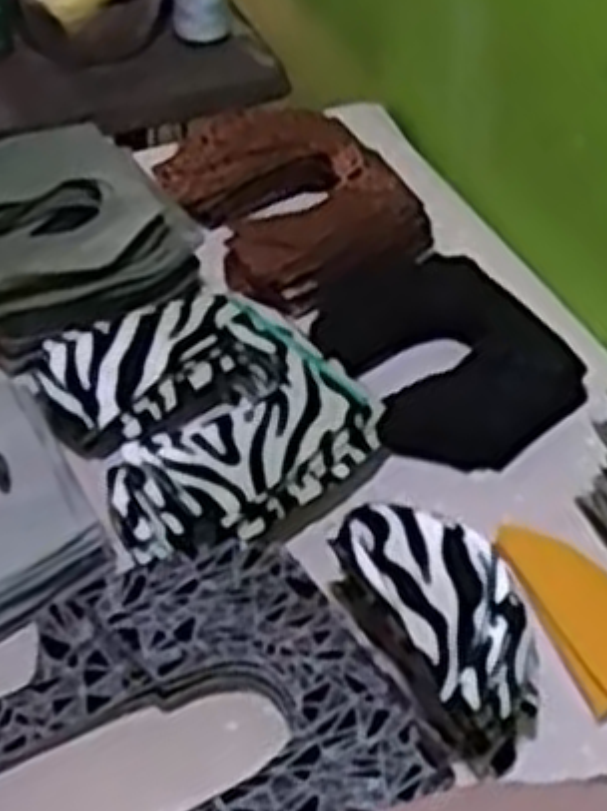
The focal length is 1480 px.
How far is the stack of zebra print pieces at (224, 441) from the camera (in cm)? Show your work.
Edge pixels: (118, 545), (373, 400)
True size ≈ 15.8 cm
Size in the image = sqrt((373 - 118)^2 + (545 - 400)^2) = 293 px
Depth = focal length * true size / size in the image = 1480 * 15.8 / 293 = 79.8 cm
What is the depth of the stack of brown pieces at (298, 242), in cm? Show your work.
Edge pixels: (194, 123), (316, 304)
True size ≈ 14.6 cm
Size in the image = sqrt((316 - 194)^2 + (304 - 123)^2) = 218 px
Depth = focal length * true size / size in the image = 1480 * 14.6 / 218 = 99.1 cm
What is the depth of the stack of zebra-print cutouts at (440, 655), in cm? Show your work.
Edge pixels: (344, 517), (517, 755)
True size ≈ 13.6 cm
Size in the image = sqrt((517 - 344)^2 + (755 - 517)^2) = 294 px
Depth = focal length * true size / size in the image = 1480 * 13.6 / 294 = 68.5 cm
